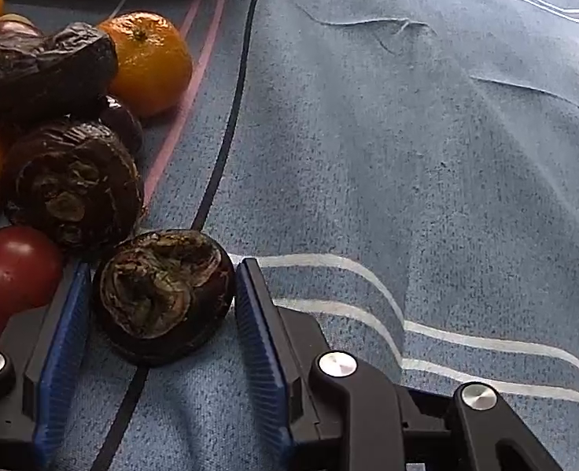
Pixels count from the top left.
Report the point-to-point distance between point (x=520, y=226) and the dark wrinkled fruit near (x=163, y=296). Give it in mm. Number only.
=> 131
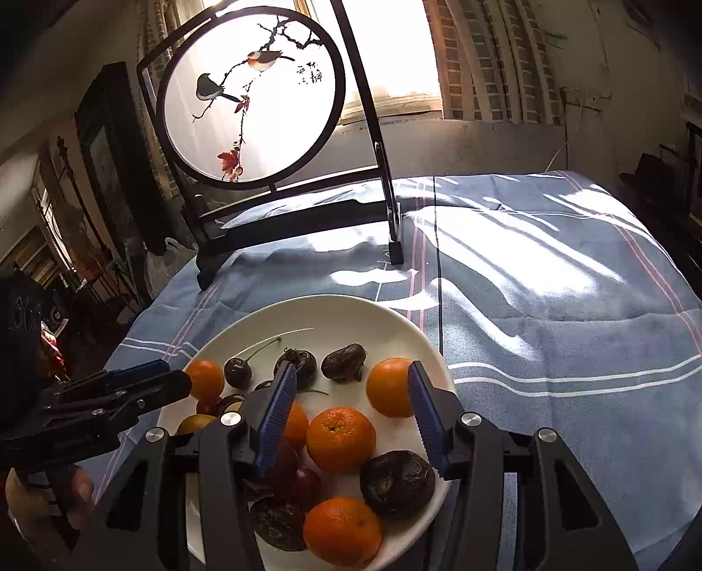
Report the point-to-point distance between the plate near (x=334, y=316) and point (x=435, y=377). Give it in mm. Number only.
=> 115
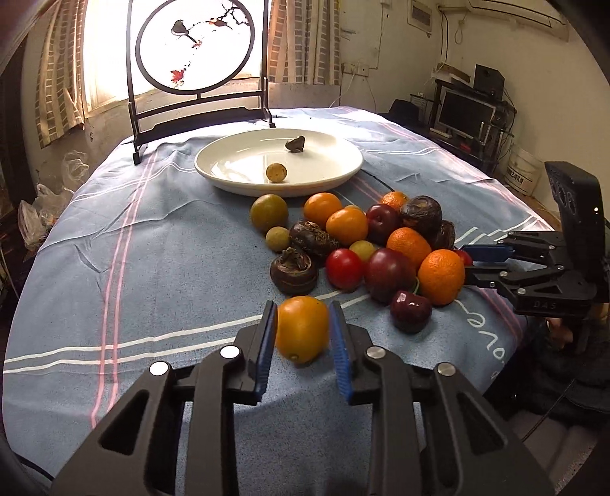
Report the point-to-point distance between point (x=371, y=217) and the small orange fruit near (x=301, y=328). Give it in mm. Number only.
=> 141
